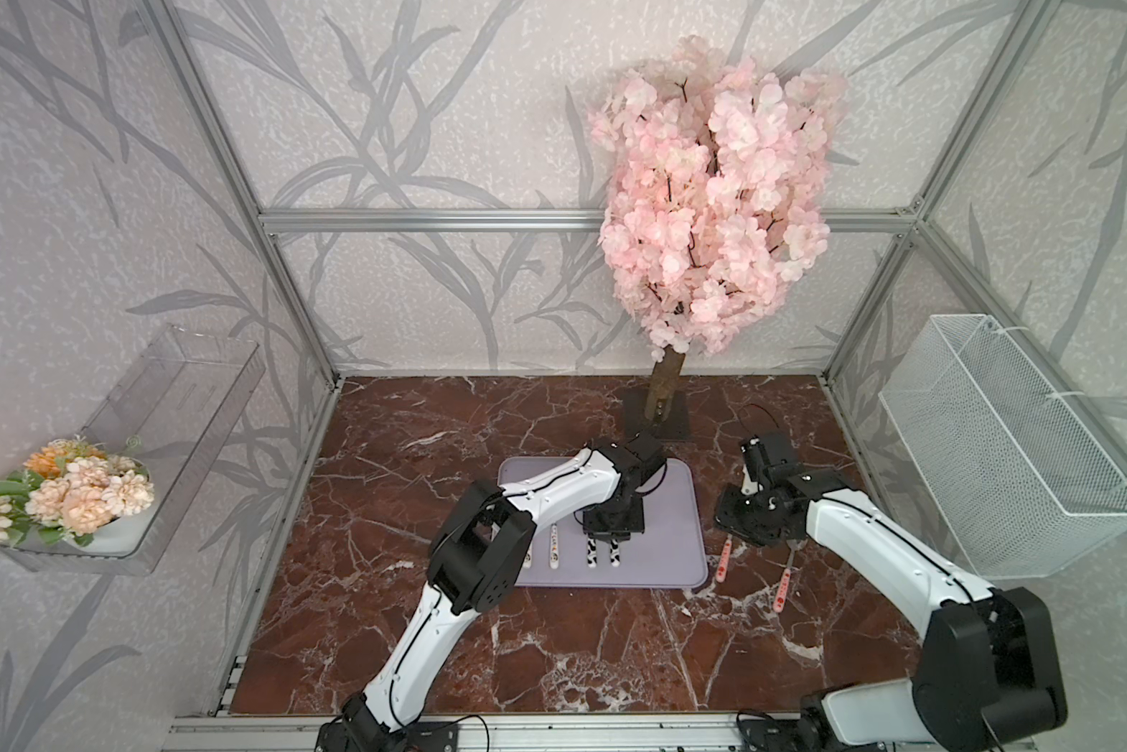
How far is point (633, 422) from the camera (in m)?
1.141
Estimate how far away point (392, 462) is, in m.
1.079
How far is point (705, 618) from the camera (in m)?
0.875
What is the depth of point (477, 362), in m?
1.256
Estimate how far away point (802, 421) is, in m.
1.150
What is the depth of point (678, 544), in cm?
95.1
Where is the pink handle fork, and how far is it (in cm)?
(721, 577), 91.0 cm
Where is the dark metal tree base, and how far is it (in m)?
(638, 426), 1.131 m
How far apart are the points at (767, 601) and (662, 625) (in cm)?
18.6
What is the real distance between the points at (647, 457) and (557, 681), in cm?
37.3
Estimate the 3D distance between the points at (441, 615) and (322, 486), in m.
0.562
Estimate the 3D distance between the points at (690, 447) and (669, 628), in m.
0.384
